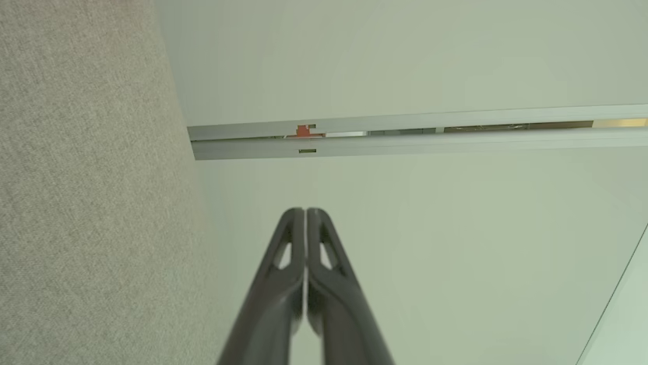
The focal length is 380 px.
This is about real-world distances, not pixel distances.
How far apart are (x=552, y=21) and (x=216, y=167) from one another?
25.75 inches

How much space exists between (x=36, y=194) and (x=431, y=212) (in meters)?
0.771

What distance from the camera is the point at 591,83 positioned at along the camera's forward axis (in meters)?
0.704

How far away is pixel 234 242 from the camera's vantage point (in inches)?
34.75

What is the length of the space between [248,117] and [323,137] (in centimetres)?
15.1

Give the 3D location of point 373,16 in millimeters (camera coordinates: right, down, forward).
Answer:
(81, -275, 647)

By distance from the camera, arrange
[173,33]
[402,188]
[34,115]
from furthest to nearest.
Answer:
1. [402,188]
2. [173,33]
3. [34,115]

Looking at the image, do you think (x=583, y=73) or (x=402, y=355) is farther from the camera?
(x=402, y=355)

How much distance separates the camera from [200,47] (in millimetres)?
664

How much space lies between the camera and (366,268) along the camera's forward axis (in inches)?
36.52

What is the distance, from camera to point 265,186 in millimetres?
809

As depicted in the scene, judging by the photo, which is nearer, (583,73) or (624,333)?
(583,73)

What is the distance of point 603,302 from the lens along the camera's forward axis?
1.000 meters

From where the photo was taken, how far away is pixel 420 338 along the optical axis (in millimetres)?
1067

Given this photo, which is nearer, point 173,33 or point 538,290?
point 173,33

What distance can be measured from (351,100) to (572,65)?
0.380 metres

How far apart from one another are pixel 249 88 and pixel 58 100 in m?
0.518

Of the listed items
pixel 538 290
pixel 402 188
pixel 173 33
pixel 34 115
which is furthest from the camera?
pixel 538 290

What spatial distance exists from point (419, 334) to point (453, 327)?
3.66 inches

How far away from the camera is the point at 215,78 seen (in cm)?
69.4

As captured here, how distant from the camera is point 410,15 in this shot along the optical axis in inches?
25.39

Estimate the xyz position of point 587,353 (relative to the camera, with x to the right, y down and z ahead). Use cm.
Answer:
(75.4, 49.0, 110.2)

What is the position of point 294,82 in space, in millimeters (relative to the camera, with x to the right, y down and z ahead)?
(-55, -184, 700)
